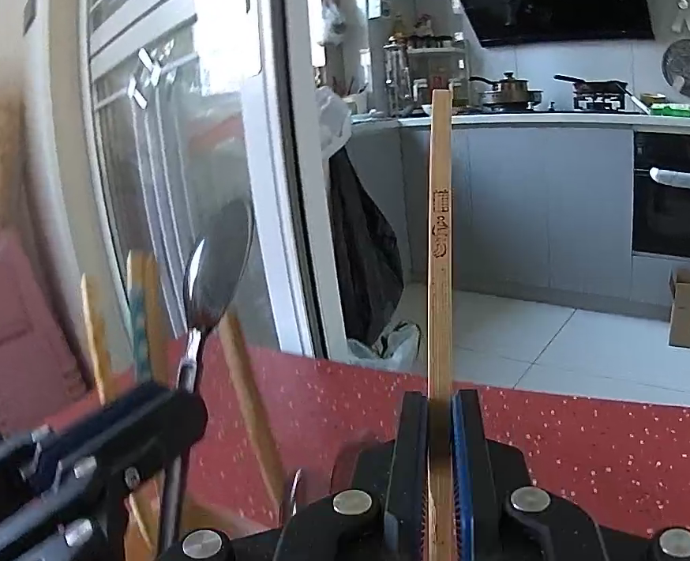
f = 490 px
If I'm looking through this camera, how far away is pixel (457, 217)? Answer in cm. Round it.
205 centimetres.
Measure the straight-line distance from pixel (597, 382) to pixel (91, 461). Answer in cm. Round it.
Best guess: 150 centimetres.
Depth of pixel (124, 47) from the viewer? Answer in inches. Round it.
30 inches or so.
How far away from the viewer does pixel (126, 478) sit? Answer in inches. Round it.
It's 4 inches away.
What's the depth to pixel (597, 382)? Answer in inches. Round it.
Its depth is about 52 inches.
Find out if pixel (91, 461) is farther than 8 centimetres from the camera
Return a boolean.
true
